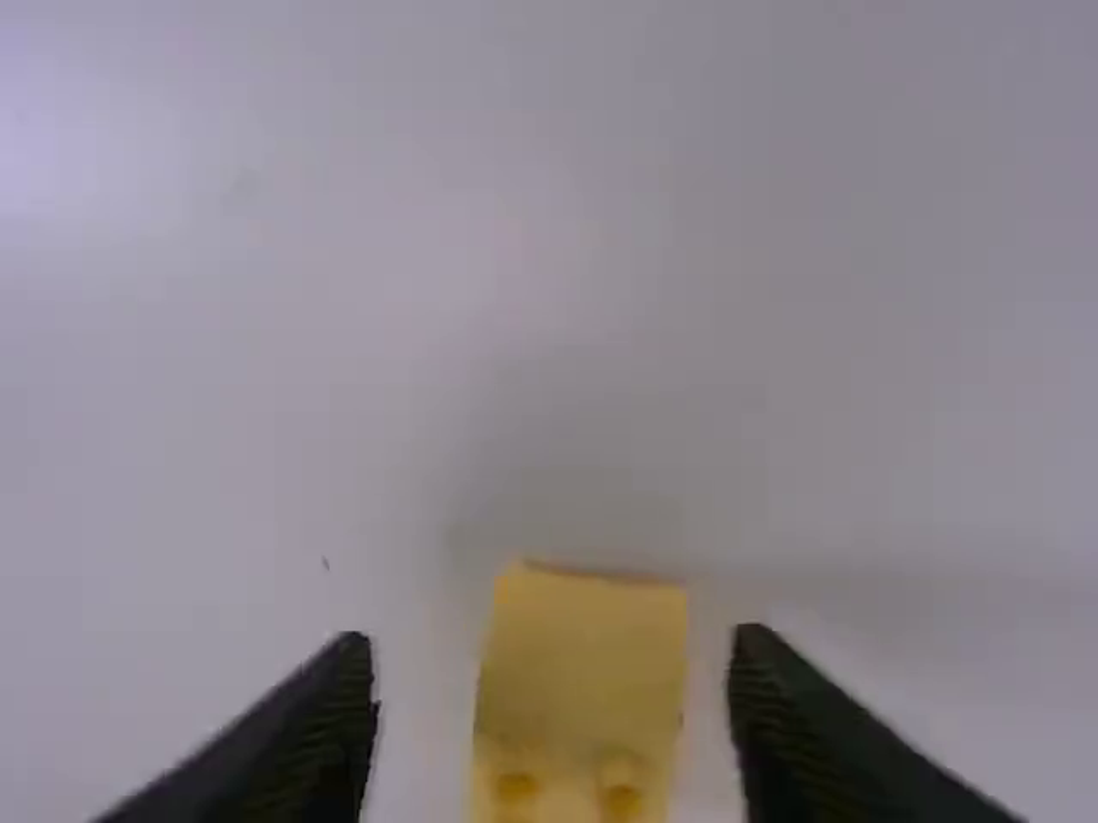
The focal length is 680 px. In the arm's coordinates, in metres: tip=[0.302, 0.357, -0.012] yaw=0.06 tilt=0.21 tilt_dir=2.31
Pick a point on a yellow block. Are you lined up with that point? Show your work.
Yellow block: pixel (584, 671)
Spot straight below the gripper: (558, 653)
Gap right in the picture ≈ 0.004 m
Gap up in the picture ≈ -0.002 m
Picture right, in the arm's axes = (cos(yaw), sin(yaw)) = (cos(0.06), sin(0.06)) = (0.998, 0.060)
Picture up, in the arm's axes = (-sin(yaw), cos(yaw)) = (-0.060, 0.998)
Move = gap right * picture right + gap up * picture up = 0.004 * (0.998, 0.060) + (-0.002) * (-0.060, 0.998) = (0.004, -0.002) m
Goal = tip + move = (0.302, 0.357) + (0.004, -0.002) = (0.306, 0.355) m
Length of the move = sqrt(0.004^2 + (-0.002)^2) = 0.004 m
Lined up (within 0.02 m)? 0.004 < 0.02, so yes
